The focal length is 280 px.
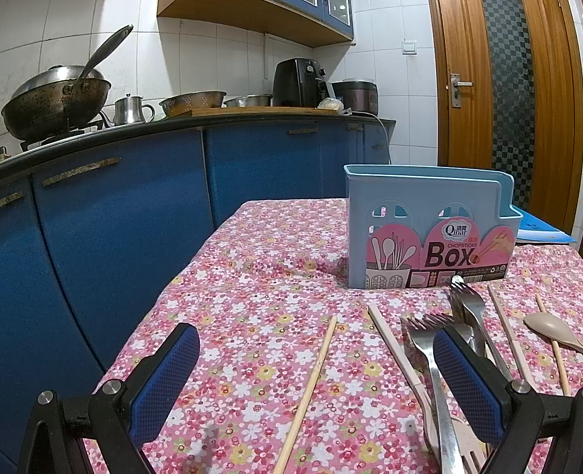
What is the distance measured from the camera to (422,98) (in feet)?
4.349

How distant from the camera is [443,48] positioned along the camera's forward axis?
41.91 inches

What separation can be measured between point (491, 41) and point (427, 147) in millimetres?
756

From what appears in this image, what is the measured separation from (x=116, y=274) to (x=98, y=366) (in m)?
0.204

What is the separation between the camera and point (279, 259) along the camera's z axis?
13.02 inches

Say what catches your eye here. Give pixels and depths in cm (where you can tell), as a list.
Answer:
- beige spoon (581, 349)
- light blue utensil box (430, 230): 23.2 cm

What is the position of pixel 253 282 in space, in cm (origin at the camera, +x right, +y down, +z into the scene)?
(-4.0, 4.8, 29.1)

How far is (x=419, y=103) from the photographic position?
4.417 ft

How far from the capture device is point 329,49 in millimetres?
1524

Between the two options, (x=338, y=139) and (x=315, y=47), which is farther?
(x=315, y=47)

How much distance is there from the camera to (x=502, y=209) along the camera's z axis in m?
0.257

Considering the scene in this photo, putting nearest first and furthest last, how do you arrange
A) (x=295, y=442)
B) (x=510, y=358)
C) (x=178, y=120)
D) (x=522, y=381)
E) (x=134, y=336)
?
(x=522, y=381) < (x=295, y=442) < (x=510, y=358) < (x=134, y=336) < (x=178, y=120)

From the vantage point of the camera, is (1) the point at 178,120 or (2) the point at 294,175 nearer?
(1) the point at 178,120

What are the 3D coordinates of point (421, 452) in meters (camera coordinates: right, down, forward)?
(0.064, 0.111, 0.102)

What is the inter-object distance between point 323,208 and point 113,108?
85.4 centimetres

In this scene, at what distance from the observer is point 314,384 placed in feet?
0.521

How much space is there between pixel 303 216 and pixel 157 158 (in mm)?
317

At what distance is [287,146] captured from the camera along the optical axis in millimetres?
825
